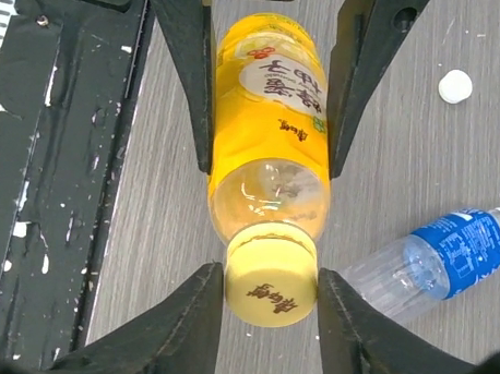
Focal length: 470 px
Would the test x < width / 2 evaluate to true for the small white cap located at (x=455, y=86)?
=> no
Using a depth slice that isolates whichever of the small white cap located at (x=455, y=86) and the orange juice bottle located at (x=269, y=173) is nearer, would the slice exclude the orange juice bottle located at (x=269, y=173)?
=> no
If paper is unrolled rightward across the image from beyond both, which of the yellow cap located at (x=272, y=272) or the small white cap located at (x=455, y=86) vanishes under it first?
=> the yellow cap
If I tell someone to run a cable straight from the camera to one object, which needs less cable, the orange juice bottle located at (x=269, y=173) or the small white cap located at (x=455, y=86)?
=> the orange juice bottle
